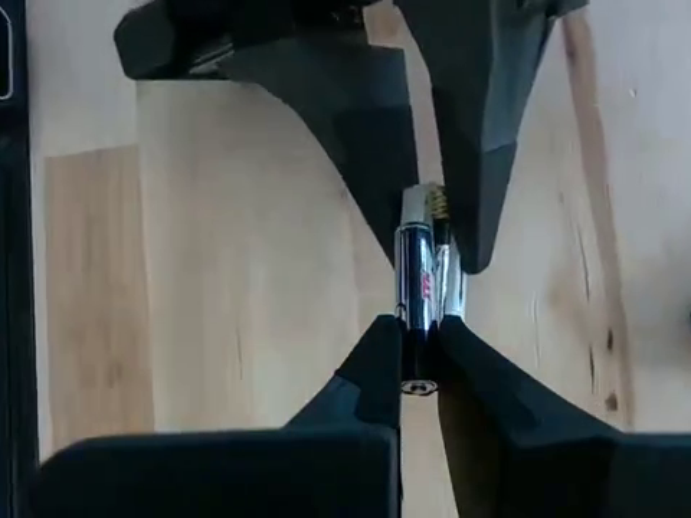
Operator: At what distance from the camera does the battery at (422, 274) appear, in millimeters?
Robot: Approximately 109 millimeters.
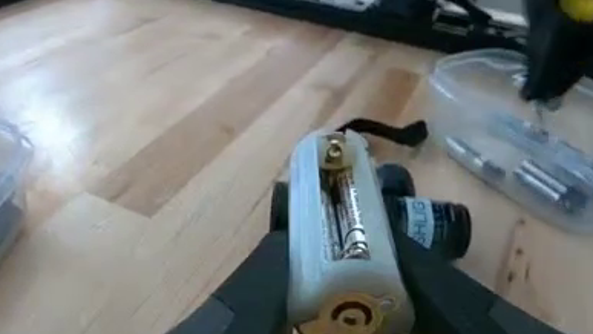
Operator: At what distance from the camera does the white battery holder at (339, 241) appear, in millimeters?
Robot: Approximately 95 millimeters.
